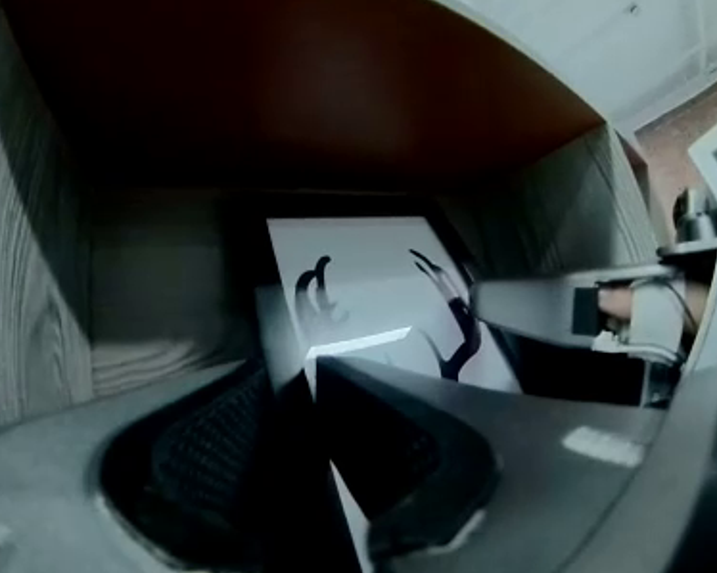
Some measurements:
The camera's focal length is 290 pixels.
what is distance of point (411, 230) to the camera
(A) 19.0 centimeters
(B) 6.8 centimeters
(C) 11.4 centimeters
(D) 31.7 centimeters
A
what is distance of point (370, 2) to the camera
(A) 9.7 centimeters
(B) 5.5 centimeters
B
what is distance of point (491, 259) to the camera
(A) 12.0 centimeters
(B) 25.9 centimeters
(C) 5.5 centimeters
B
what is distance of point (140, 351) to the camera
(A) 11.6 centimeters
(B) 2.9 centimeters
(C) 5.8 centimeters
A
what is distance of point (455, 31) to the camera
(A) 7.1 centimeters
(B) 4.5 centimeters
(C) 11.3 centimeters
A
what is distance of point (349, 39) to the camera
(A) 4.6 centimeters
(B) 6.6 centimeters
B
